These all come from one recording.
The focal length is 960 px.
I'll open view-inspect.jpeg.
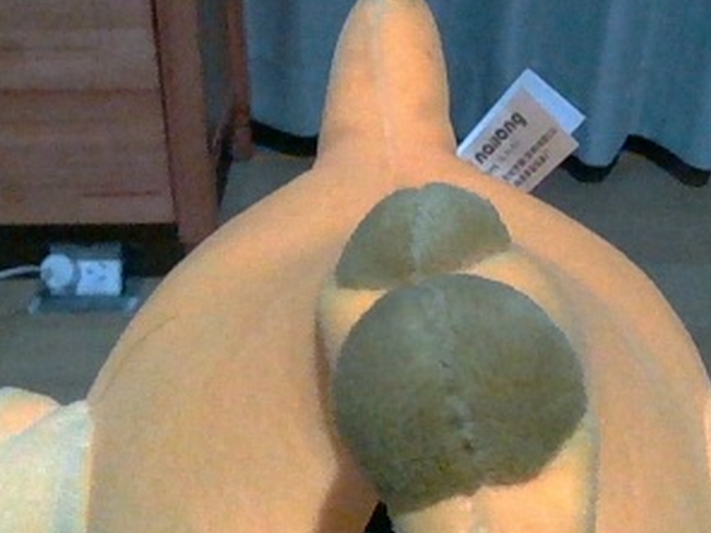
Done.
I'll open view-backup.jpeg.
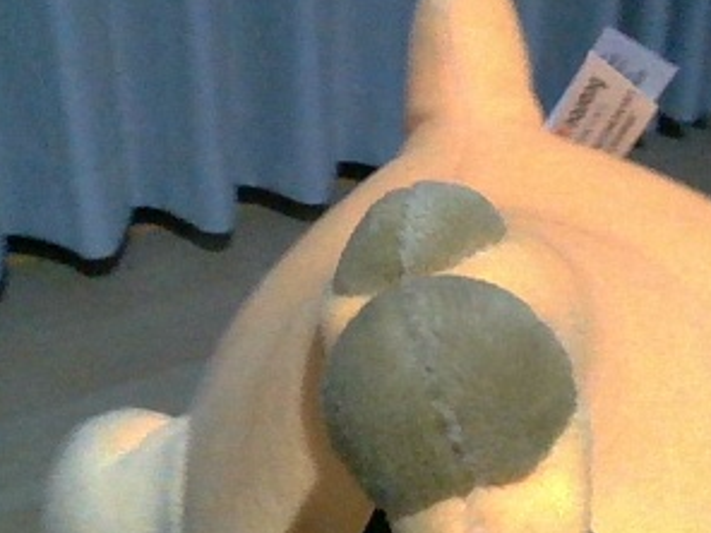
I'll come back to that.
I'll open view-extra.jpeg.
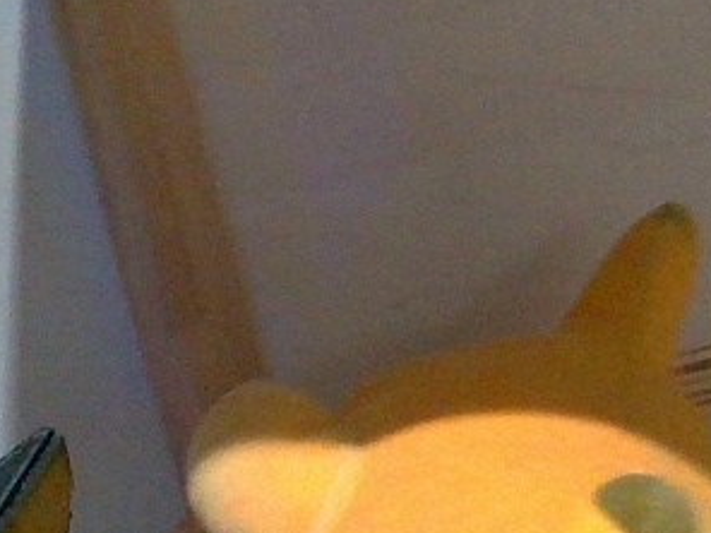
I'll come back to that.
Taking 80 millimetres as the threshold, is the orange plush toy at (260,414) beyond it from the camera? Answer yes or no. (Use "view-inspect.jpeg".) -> Yes.
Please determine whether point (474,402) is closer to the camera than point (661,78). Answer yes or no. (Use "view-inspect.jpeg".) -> Yes.
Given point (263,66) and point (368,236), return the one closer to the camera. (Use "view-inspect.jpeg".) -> Point (368,236).
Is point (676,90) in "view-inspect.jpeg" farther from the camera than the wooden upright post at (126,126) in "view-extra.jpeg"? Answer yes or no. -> Yes.
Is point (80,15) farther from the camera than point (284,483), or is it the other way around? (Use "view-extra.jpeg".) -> Point (80,15).
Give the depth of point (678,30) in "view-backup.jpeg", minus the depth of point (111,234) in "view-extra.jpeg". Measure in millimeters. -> 846 millimetres.
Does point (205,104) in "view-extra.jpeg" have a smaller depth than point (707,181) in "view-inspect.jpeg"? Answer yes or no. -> Yes.
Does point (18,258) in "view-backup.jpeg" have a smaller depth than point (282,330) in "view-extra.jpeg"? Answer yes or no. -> No.
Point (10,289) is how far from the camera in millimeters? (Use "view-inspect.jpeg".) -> 1088 millimetres.
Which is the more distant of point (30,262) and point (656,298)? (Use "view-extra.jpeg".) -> Point (30,262).
